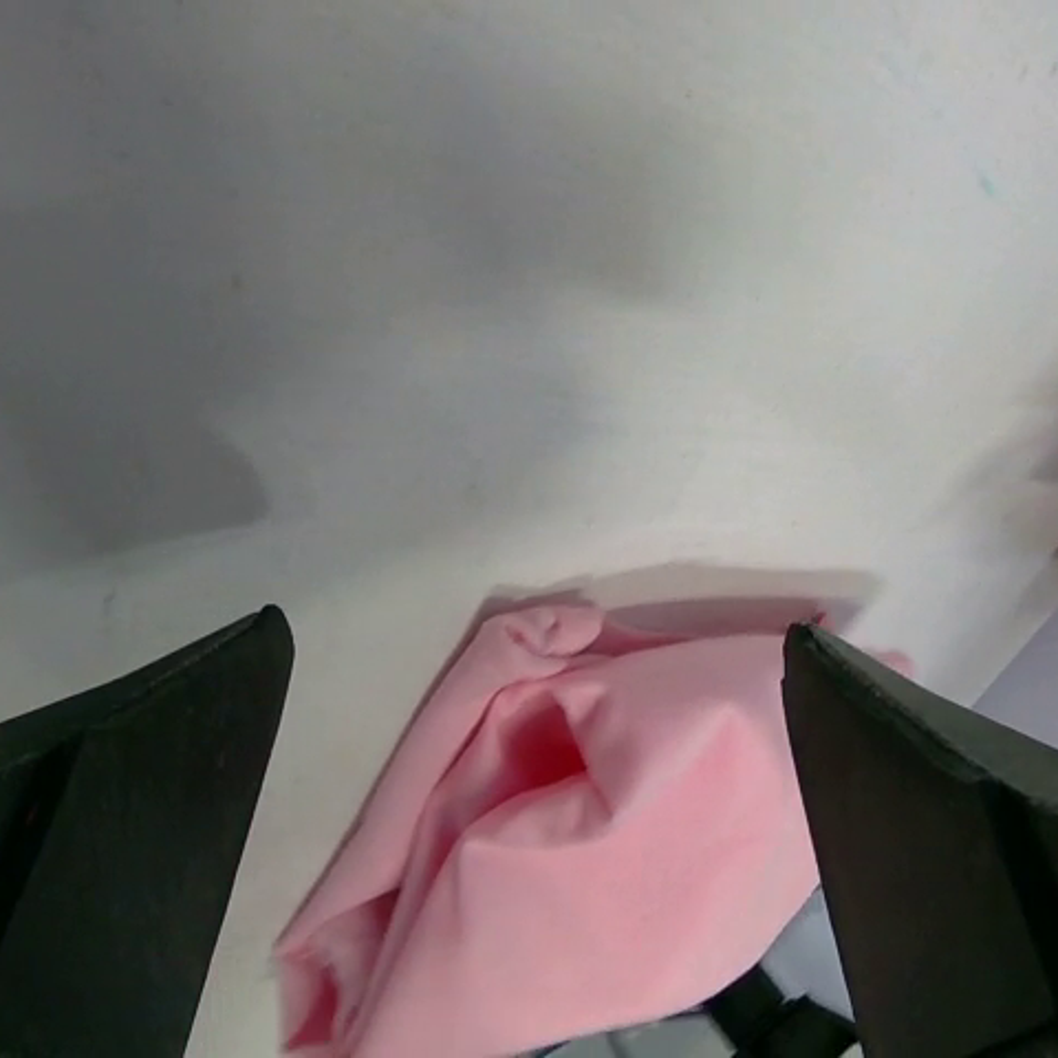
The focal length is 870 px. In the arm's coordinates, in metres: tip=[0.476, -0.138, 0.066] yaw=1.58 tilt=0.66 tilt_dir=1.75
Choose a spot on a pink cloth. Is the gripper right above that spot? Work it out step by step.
Pink cloth: pixel (574, 854)
Spot straight below the gripper: (394, 482)
Gap right in the image: about 0.016 m
Gap up in the image: about -0.120 m
Image right, in the arm's axes = (cos(yaw), sin(yaw)) = (cos(1.58), sin(1.58)) = (-0.009, 1.000)
Image up, in the arm's axes = (-sin(yaw), cos(yaw)) = (-1.000, -0.009)
Move = gap right * image right + gap up * image up = 0.016 * (-0.009, 1.000) + (-0.120) * (-1.000, -0.009) = (0.120, 0.017) m
New position = tip + move = (0.476, -0.138) + (0.120, 0.017) = (0.596, -0.121) m
Length of the move = sqrt(0.120^2 + 0.017^2) = 0.121 m
Lined up (within 0.02 m)? 0.121 >= 0.02, so no
